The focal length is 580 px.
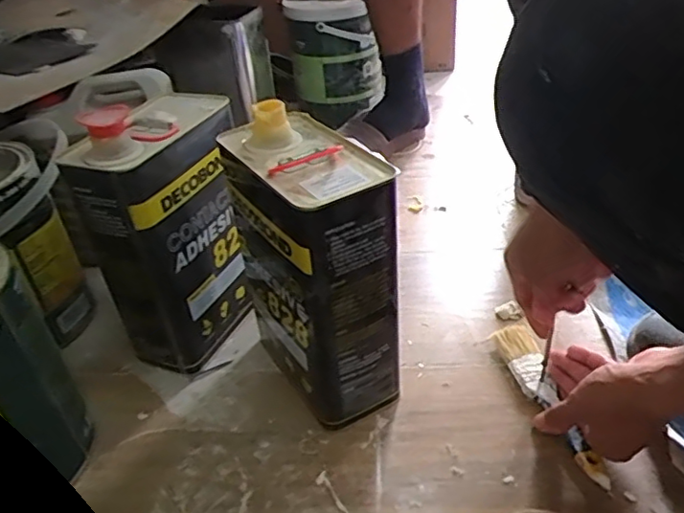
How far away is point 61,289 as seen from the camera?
0.65 m

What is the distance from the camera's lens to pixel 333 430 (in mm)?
542

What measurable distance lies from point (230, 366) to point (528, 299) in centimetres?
31.7

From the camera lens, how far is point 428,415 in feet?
1.81

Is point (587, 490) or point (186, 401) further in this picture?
point (186, 401)

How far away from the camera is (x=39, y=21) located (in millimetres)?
821

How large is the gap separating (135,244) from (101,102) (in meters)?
0.28

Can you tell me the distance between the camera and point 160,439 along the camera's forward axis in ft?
1.81

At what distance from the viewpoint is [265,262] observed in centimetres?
61.4

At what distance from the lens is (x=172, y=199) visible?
0.52 m

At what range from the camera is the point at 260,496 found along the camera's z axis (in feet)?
1.63

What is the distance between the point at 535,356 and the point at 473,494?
6.16 inches

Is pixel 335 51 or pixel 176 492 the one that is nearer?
pixel 176 492

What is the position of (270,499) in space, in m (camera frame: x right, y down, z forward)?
(-0.060, 0.206, 0.494)

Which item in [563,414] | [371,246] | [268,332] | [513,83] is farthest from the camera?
[268,332]

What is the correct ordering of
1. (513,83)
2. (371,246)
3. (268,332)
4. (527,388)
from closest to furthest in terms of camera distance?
(513,83), (371,246), (527,388), (268,332)

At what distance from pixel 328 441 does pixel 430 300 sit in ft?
0.74

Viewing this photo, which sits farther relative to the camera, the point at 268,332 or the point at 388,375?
the point at 268,332

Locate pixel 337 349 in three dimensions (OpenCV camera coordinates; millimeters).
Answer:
(-4, 77, 482)

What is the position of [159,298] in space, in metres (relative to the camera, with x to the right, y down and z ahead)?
(-0.173, 0.039, 0.553)

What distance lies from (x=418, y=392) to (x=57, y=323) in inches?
15.86

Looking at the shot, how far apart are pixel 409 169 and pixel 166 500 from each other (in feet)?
2.07

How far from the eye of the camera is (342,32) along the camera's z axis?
3.306ft
